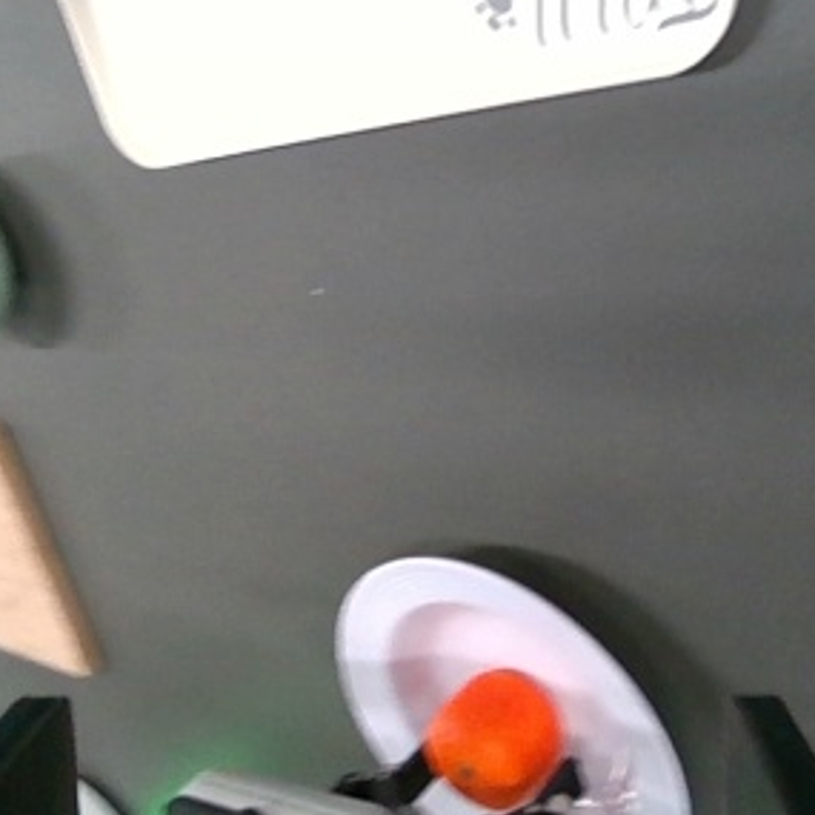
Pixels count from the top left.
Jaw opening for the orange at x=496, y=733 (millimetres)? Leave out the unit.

63

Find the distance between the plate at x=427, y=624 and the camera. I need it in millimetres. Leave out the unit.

610

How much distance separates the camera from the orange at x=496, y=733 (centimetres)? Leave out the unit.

55.5

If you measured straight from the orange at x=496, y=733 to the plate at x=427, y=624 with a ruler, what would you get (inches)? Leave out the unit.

3.0

